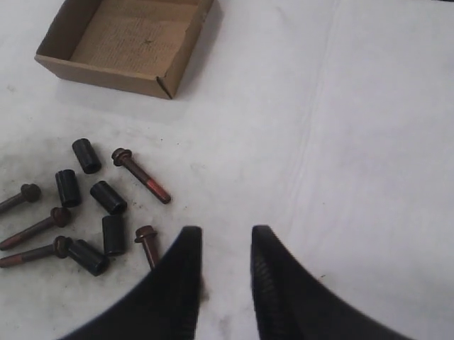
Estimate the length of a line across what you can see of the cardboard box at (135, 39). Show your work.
Physical size ≈ 16.4 cm
Endpoints: (51, 23), (192, 50)
Size in pixels = √((192 − 51)² + (50 − 23)²) = 144 px
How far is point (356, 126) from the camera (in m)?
0.321
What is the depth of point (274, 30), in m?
0.381
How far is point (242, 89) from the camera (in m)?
0.360
